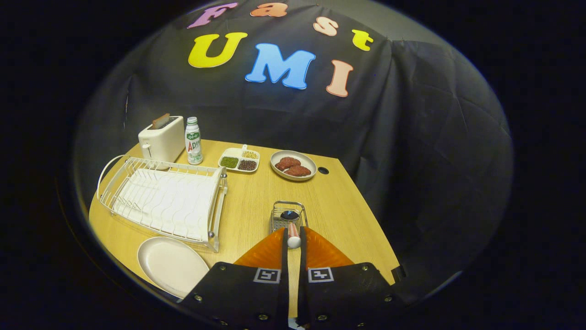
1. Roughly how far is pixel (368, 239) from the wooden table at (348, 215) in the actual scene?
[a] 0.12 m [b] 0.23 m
a
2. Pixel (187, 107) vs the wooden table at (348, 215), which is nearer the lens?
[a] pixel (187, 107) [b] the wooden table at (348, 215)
b
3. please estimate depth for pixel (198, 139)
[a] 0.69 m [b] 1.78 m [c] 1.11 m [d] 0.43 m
d
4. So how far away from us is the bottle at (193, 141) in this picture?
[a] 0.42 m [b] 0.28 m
a
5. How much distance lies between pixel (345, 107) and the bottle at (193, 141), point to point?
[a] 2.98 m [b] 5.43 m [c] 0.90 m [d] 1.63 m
c
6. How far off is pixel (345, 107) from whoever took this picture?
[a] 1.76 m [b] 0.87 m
b
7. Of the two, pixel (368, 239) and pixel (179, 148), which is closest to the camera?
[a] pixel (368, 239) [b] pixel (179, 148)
a
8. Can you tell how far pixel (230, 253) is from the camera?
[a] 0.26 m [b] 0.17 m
a
